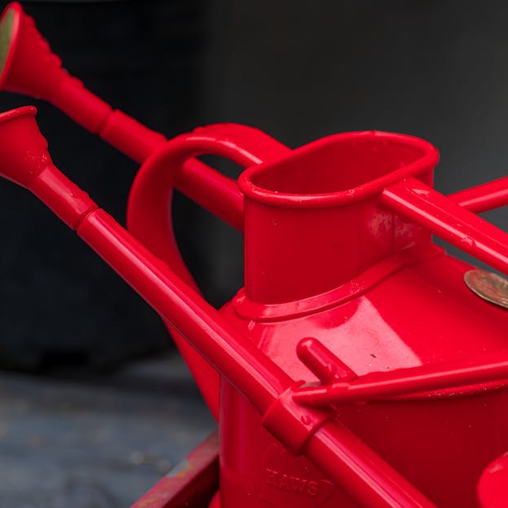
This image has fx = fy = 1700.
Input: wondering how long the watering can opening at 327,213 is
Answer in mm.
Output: 69 millimetres
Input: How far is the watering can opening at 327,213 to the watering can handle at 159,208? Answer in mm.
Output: 91 millimetres
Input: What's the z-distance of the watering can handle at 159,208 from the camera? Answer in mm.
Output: 582 millimetres
